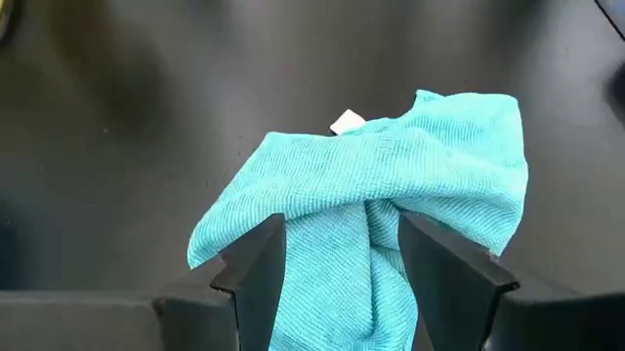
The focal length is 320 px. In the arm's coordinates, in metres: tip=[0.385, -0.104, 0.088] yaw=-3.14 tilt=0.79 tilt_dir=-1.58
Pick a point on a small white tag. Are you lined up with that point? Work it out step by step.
Small white tag: pixel (346, 123)
Going straight down, the gripper lands at: (335, 260)
Offset right in the image ≈ 0.011 m
Offset up in the image ≈ 0.100 m
Image right, in the arm's axes = (cos(yaw), sin(yaw)) = (cos(-3.14), sin(-3.14)) = (-1.000, -0.002)
Image up, in the arm's axes = (-sin(yaw), cos(yaw)) = (0.002, -1.000)
Move = offset right · image right + offset up · image up = 0.011 · (-1.000, -0.002) + 0.100 · (0.002, -1.000) = (-0.011, -0.100) m
Goal = tip + move = (0.385, -0.104) + (-0.011, -0.100) = (0.374, -0.204) m
Distance to move = √((-0.011)² + (-0.100)²) = 0.101 m
Lined up (within 0.02 m)? 0.101 ≥ 0.02, so no
